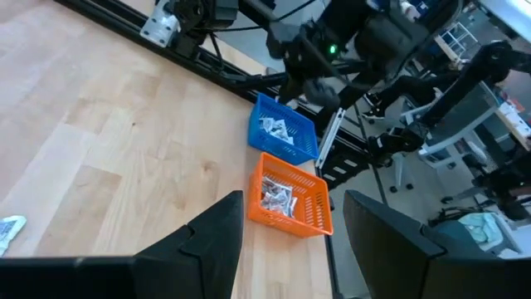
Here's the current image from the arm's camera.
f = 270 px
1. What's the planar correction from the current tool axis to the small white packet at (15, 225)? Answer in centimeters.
left: 26.3 centimeters / down: 10.4 centimeters
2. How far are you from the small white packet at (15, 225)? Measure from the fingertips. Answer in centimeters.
31.0 centimeters
